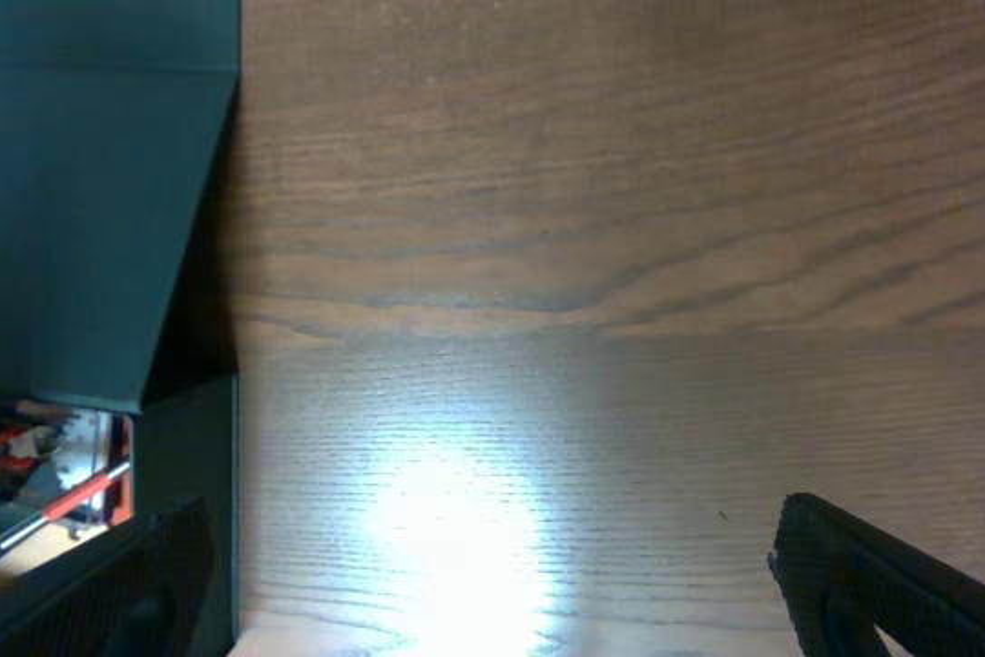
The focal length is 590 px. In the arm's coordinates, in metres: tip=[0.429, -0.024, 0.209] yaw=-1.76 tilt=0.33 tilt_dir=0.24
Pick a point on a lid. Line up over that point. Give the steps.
Lid: at (70, 92)
Where the gripper would land: (549, 338)
Offset right in the image ≈ -0.257 m
Offset up in the image ≈ 0.129 m
Image right, in the arm's axes = (cos(yaw), sin(yaw)) = (cos(-1.76), sin(-1.76)) = (-0.188, -0.982)
Image up, in the arm's axes = (-sin(yaw), cos(yaw)) = (0.982, -0.188)
Move = offset right · image right + offset up · image up = -0.257 · (-0.188, -0.982) + 0.129 · (0.982, -0.188) = (0.175, 0.228) m
Target = tip + move = (0.429, -0.024) + (0.175, 0.228) = (0.604, 0.204) m
Distance to move = √(0.175² + 0.228²) = 0.287 m
Lined up before the move (within 0.02 m)? 0.287 ≥ 0.02, so no
